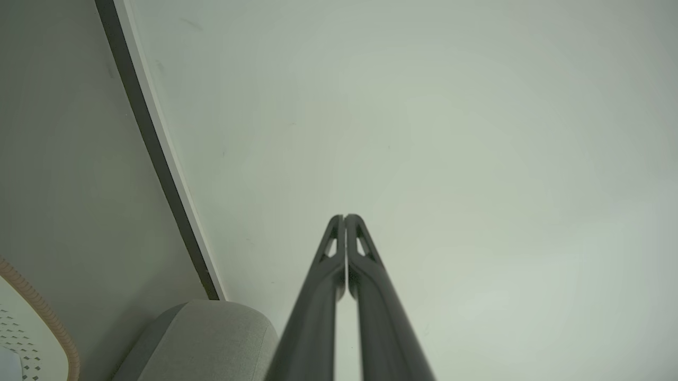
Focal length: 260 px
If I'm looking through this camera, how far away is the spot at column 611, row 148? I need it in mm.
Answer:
617 mm, roughly.
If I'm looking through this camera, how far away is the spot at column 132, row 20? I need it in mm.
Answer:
510 mm, roughly.
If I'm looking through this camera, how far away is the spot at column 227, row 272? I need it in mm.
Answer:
884 mm, roughly.
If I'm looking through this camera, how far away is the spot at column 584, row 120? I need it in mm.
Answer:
589 mm, roughly.
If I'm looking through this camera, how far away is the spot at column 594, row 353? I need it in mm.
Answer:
1074 mm, roughly.
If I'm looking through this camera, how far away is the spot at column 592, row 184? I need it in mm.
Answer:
669 mm, roughly.
